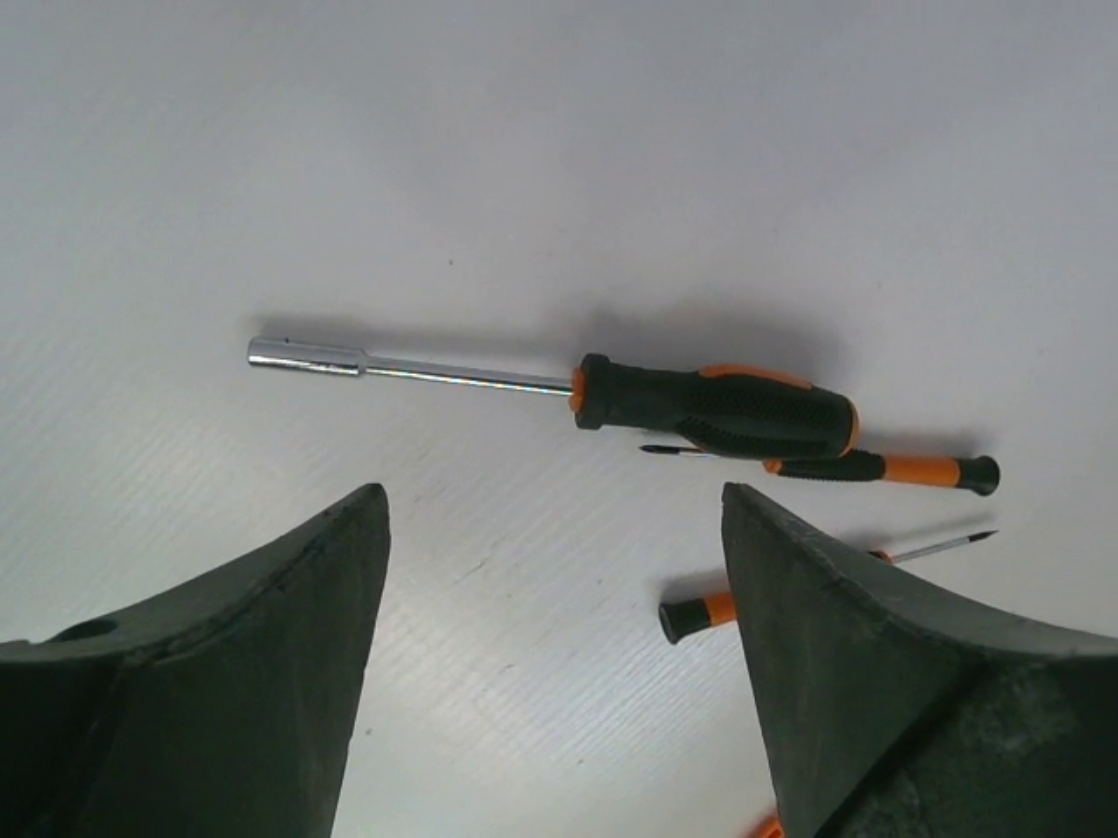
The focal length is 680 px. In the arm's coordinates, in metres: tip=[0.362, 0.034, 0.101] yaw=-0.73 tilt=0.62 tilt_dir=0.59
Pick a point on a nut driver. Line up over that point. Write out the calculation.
Nut driver: at (717, 407)
Where the gripper would land: (512, 405)
Gap right in the image ≈ 0.062 m
Gap up in the image ≈ 0.002 m
Image right, in the arm's axes = (cos(yaw), sin(yaw)) = (cos(-0.73), sin(-0.73)) = (0.745, -0.667)
Image up, in the arm's axes = (-sin(yaw), cos(yaw)) = (0.667, 0.745)
Move = gap right × image right + gap up × image up = 0.062 × (0.745, -0.667) + 0.002 × (0.667, 0.745) = (0.048, -0.040) m
Goal = tip + move = (0.362, 0.034) + (0.048, -0.040) = (0.410, -0.006) m
Distance to move = √(0.048² + (-0.040)²) = 0.062 m
Lined up already (within 0.02 m)? 0.062 ≥ 0.02, so no
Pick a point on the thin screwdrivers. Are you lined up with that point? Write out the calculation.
Thin screwdrivers: at (883, 468)
Where the gripper would land: (512, 405)
Gap right in the image ≈ 0.137 m
Gap up in the image ≈ -0.030 m
Image right, in the arm's axes = (cos(yaw), sin(yaw)) = (cos(-0.73), sin(-0.73)) = (0.745, -0.667)
Image up, in the arm's axes = (-sin(yaw), cos(yaw)) = (0.667, 0.745)
Move = gap right × image right + gap up × image up = 0.137 × (0.745, -0.667) + (-0.030) × (0.667, 0.745) = (0.082, -0.114) m
Goal = tip + move = (0.362, 0.034) + (0.082, -0.114) = (0.444, -0.080) m
Distance to move = √(0.082² + (-0.114)²) = 0.140 m
Lined up (within 0.02 m)? 0.140 ≥ 0.02, so no
